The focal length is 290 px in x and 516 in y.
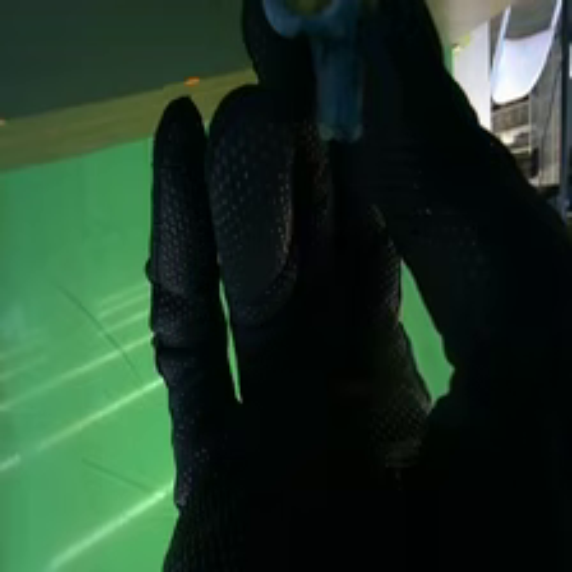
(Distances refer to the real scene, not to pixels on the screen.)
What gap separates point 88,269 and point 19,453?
249mm

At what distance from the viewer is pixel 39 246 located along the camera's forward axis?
2.015 ft

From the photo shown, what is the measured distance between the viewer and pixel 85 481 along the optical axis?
2.169ft

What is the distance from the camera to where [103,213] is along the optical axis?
665mm

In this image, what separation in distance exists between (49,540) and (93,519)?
0.257 ft

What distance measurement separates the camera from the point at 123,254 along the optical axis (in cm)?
68.7

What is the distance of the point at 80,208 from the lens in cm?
64.5

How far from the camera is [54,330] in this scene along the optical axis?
0.628 meters

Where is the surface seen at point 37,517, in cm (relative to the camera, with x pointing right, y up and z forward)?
(-54.4, -28.4, 61.9)

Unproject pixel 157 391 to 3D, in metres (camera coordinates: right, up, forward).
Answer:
(-0.334, -0.155, 0.728)

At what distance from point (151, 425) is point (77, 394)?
16.4 centimetres

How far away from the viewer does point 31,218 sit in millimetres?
608

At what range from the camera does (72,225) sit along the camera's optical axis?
2.105 feet

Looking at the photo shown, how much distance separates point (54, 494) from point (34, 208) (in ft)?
1.163

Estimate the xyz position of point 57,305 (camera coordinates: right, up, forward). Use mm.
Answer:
(-510, -27, 630)

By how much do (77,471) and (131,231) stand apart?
0.331m

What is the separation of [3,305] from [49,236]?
0.110 m

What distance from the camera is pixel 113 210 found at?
67.4 cm
